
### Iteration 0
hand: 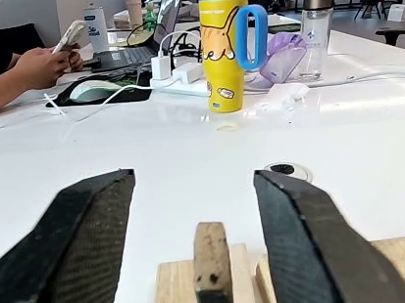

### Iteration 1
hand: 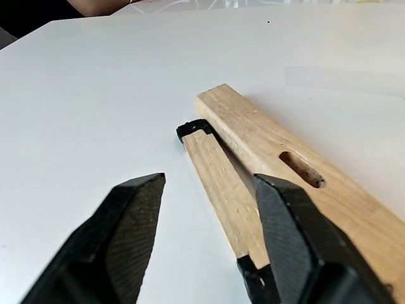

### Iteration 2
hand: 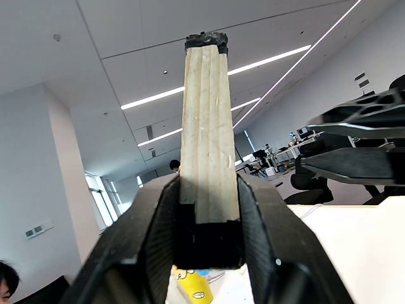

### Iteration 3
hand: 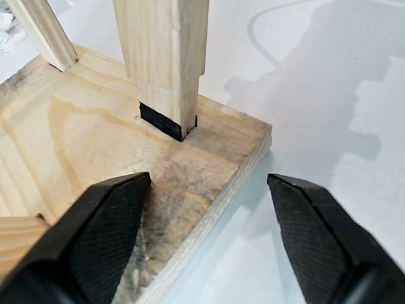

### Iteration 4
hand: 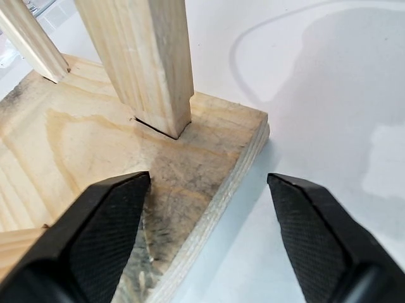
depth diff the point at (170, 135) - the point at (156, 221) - 25 millimeters
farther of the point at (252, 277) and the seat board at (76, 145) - The seat board at (76, 145)
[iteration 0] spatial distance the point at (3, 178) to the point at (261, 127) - 397 millimeters
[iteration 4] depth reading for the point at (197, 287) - 102 millimeters
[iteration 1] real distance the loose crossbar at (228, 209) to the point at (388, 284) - 83 millimeters
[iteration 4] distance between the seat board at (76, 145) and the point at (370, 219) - 179 millimeters
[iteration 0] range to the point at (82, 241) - 61 millimeters
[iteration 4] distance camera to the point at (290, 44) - 171 millimeters
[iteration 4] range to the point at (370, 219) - 97 millimeters
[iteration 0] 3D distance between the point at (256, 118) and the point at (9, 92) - 549 millimeters
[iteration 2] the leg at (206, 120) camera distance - 103 millimeters
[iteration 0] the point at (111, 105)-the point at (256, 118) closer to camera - The point at (256, 118)
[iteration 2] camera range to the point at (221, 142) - 98 millimeters
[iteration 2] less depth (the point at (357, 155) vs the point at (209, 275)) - The point at (357, 155)
